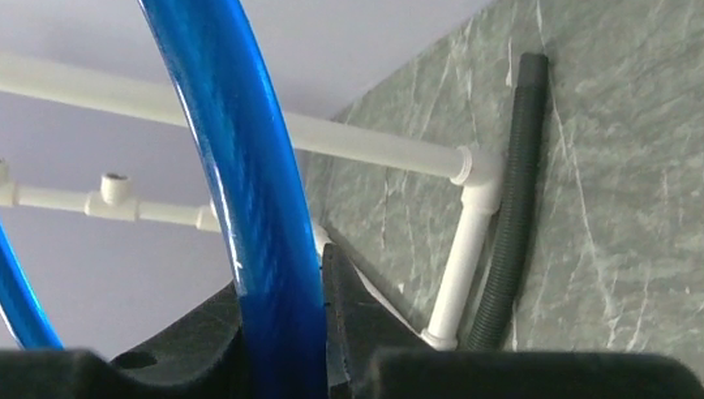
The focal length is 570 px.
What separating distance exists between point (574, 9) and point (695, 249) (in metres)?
0.214

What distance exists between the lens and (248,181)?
0.271ft

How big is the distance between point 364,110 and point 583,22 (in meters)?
0.379

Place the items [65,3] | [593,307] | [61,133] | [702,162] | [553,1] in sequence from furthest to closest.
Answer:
[61,133] > [65,3] > [553,1] > [593,307] > [702,162]

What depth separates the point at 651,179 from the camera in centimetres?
37.3

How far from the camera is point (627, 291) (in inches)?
14.92

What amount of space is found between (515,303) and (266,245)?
419 millimetres

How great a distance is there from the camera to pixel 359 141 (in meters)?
0.436

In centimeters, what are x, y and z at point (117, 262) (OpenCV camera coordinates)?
(-34.8, 9.3, 82.5)

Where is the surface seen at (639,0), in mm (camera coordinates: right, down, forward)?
(201, -140, 399)

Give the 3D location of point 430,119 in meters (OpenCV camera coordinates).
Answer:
(0.086, -0.089, 0.627)

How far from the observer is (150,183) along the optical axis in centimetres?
86.7

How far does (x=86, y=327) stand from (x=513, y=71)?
66.3 cm

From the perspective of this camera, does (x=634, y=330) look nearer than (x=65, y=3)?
Yes

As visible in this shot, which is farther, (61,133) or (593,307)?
(61,133)

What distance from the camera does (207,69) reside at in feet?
0.261

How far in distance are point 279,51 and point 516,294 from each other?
1.375 feet

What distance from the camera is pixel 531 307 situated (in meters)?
0.454

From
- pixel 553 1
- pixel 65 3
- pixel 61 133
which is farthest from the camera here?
pixel 61 133

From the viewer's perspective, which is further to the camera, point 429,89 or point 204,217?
point 204,217

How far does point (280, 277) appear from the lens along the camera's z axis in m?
0.087

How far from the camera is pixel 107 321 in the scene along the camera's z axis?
805mm

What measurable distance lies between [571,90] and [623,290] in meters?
0.158
